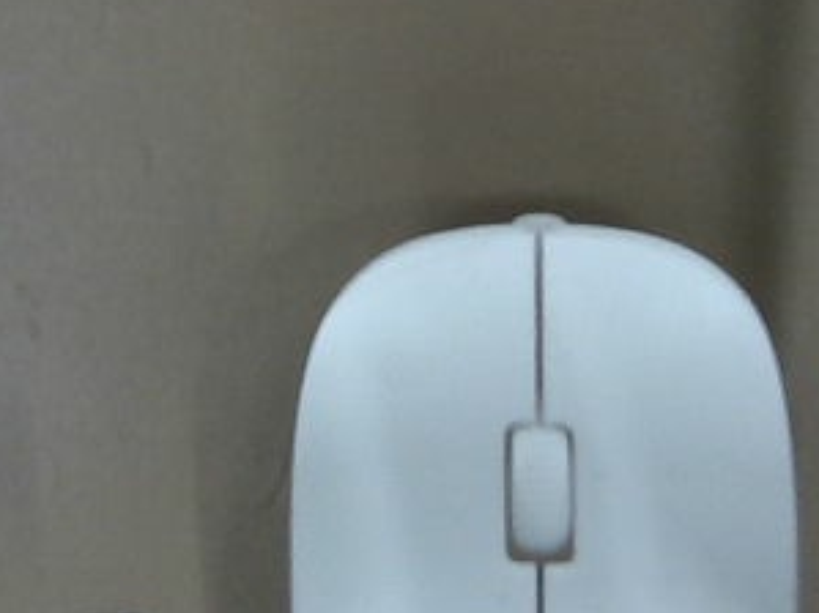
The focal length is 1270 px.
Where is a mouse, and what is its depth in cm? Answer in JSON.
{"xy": [543, 466], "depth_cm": 14.1}
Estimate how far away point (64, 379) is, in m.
0.165
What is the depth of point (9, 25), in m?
0.153
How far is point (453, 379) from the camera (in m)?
0.142
